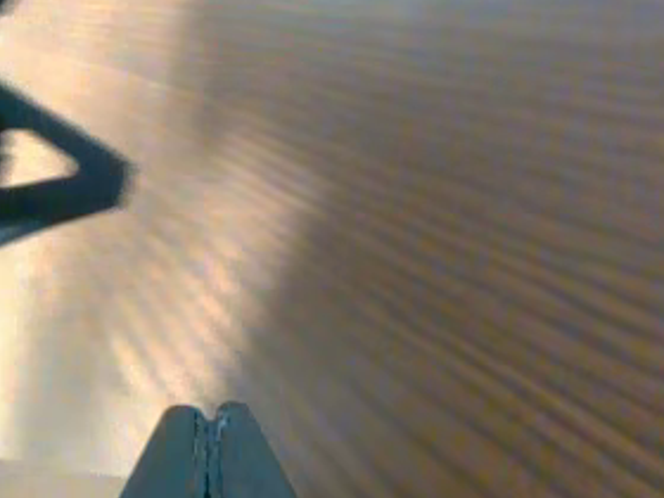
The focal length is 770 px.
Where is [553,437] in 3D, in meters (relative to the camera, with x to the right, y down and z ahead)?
(0.050, 0.044, 0.196)

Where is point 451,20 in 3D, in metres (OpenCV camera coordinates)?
(0.038, -0.075, 0.257)

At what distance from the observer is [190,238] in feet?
1.131

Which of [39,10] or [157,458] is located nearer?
[157,458]

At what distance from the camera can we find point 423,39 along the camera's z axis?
26.4 cm

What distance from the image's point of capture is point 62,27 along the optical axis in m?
0.589

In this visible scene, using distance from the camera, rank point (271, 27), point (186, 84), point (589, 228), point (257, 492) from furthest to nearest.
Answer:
point (186, 84) > point (271, 27) > point (589, 228) > point (257, 492)

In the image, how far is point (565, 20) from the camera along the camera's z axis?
0.734ft

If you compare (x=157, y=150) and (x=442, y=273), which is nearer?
(x=442, y=273)

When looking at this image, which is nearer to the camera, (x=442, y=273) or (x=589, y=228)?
(x=589, y=228)

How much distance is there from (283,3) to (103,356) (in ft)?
0.628

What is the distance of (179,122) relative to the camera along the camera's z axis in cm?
38.5

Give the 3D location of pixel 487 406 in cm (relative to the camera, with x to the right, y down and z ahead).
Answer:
(3.8, 4.0, 21.2)

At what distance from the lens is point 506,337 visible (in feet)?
0.698

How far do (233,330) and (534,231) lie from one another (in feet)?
0.428

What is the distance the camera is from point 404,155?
10.11 inches

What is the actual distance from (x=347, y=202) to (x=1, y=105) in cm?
12.1

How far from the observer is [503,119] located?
0.758ft

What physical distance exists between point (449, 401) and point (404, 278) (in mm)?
41

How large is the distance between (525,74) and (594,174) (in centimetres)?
4.0

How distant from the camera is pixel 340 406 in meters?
0.249

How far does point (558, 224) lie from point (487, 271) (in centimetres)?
2.3

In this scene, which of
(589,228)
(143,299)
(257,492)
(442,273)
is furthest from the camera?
(143,299)
